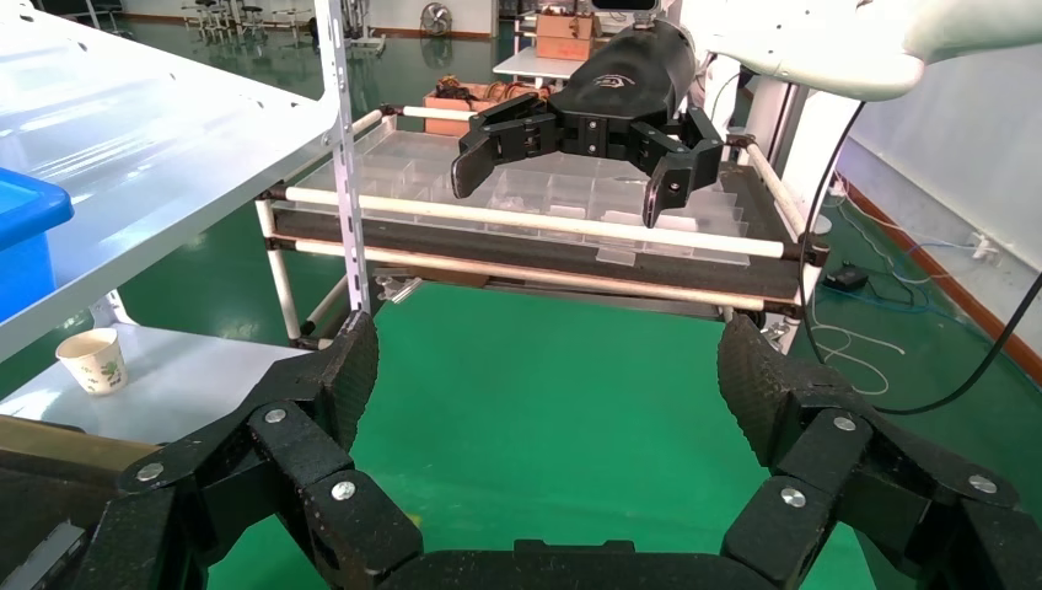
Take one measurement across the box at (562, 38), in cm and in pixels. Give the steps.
Physical size: about 45.6 cm
Edge pixels: (537, 38), (595, 38)
Apparent size = 595 - 537 = 58 px
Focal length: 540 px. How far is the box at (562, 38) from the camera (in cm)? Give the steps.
Distance = focal length * physical size / apparent size = 540 * 45.6 / 58 = 424.6 cm
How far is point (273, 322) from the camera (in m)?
2.078
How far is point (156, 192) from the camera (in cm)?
45.3
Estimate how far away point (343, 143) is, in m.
0.655
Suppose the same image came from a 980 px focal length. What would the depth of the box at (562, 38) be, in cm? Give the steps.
Distance = focal length * physical size / apparent size = 980 * 45.6 / 58 = 770.5 cm
